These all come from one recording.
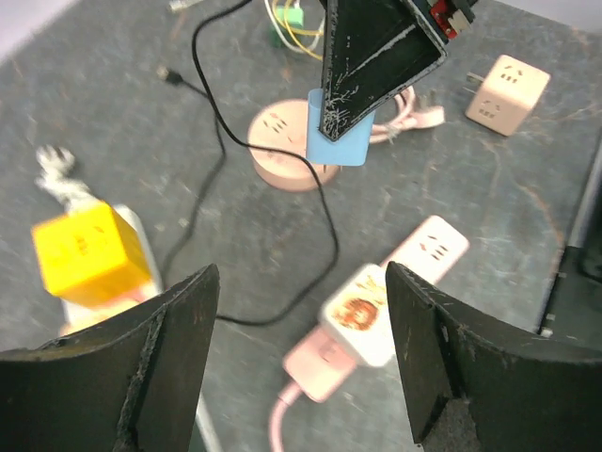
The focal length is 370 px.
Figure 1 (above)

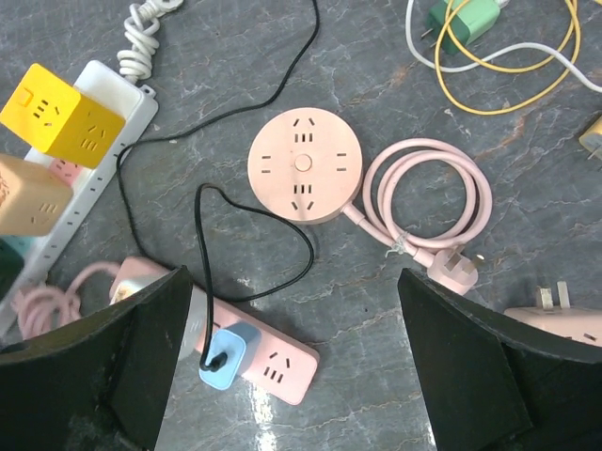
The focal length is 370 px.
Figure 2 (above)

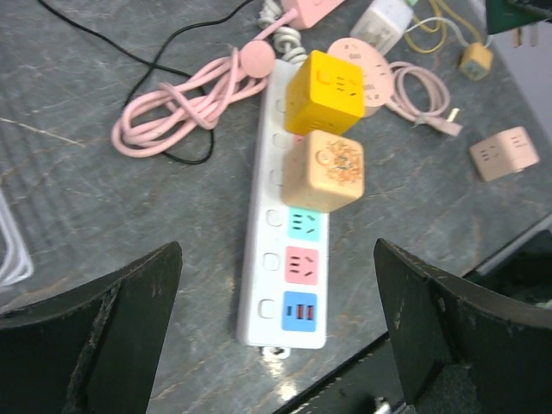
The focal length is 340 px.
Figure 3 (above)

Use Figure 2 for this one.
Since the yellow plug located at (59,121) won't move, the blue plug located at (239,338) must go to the left in the image to meet it.
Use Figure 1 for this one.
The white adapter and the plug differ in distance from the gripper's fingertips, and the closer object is the white adapter.
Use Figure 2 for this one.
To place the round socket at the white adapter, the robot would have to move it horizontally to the right in the image.
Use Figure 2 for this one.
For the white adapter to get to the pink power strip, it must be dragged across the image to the left.
